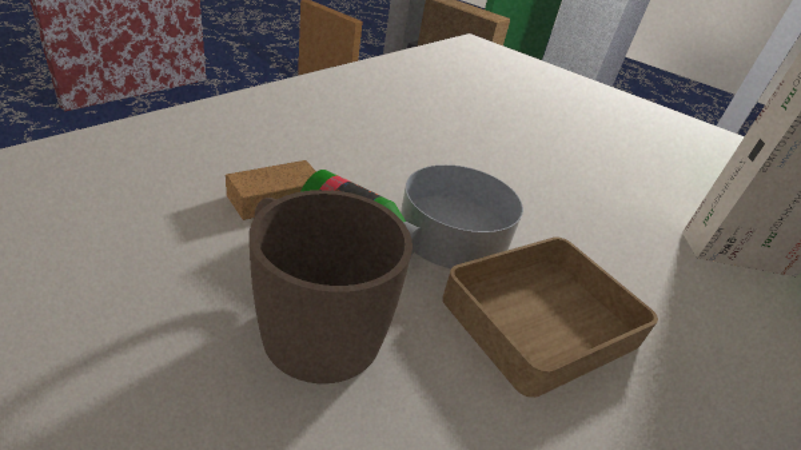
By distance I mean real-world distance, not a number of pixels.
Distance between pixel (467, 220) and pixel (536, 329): 134 mm
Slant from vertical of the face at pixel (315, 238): 3 deg
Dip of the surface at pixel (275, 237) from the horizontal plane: 88 deg
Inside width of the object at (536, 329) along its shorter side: 104 mm
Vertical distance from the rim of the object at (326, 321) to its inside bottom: 89 mm
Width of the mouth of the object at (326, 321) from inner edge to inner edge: 88 mm
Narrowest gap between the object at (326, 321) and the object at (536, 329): 57 mm
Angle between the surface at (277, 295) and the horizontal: 89 deg
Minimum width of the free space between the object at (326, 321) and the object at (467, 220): 78 mm
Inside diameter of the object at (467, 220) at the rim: 105 mm
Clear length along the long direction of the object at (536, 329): 124 mm
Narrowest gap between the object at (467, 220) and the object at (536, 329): 11 mm
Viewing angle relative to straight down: 54 deg
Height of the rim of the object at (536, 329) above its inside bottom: 26 mm
